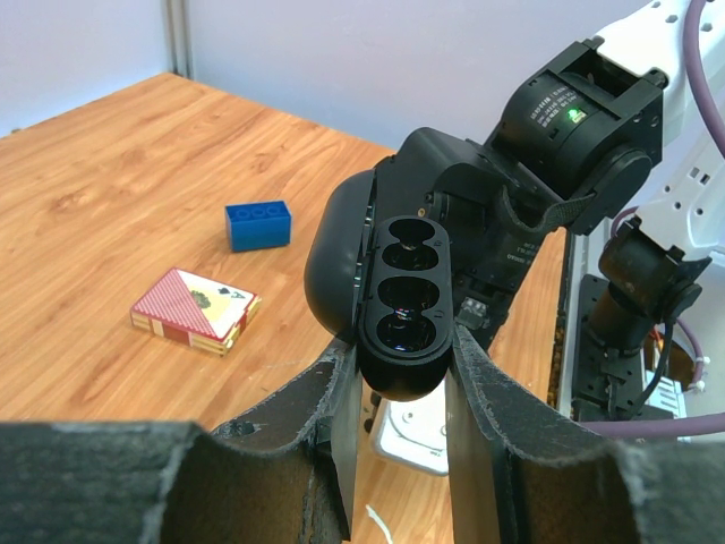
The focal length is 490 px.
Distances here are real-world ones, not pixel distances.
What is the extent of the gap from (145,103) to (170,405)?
0.541 meters

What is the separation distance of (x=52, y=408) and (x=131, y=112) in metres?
0.496

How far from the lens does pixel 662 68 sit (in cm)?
23.8

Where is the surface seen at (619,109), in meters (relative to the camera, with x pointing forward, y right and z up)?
(0.236, 0.130, 0.083)

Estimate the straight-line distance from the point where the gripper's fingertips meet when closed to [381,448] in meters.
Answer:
0.107

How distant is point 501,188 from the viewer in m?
0.252

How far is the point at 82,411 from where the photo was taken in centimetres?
39.1

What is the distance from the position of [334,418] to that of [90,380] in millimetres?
398

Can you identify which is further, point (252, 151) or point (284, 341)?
point (252, 151)

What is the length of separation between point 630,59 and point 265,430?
0.271 metres

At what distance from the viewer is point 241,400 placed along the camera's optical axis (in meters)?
0.416

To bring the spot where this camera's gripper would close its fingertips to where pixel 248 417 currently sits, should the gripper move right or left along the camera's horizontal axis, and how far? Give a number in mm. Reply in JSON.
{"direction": "left", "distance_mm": 32}

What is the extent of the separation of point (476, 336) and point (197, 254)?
34.8 cm

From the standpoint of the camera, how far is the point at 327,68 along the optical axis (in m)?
0.805

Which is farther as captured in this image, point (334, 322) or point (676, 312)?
point (676, 312)

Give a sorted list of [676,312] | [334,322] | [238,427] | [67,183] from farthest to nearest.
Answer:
[67,183] > [676,312] > [334,322] > [238,427]

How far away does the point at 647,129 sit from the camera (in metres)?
0.244

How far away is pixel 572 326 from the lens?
53.2cm

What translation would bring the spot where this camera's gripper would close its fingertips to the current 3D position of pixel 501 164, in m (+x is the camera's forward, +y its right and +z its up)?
(0.114, 0.063, 0.077)

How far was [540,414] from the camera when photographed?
81mm

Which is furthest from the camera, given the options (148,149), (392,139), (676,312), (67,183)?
(392,139)

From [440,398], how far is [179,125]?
2.110 ft

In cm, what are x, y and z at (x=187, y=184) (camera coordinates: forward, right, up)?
(63.2, -21.5, 10.9)

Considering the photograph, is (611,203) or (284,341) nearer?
(611,203)

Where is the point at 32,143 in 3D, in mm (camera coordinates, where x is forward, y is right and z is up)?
(648, -408, 160)

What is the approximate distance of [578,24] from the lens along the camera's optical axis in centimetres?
62.9

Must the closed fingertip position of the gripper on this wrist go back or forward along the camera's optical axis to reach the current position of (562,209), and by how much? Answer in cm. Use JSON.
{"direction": "forward", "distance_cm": 10.0}
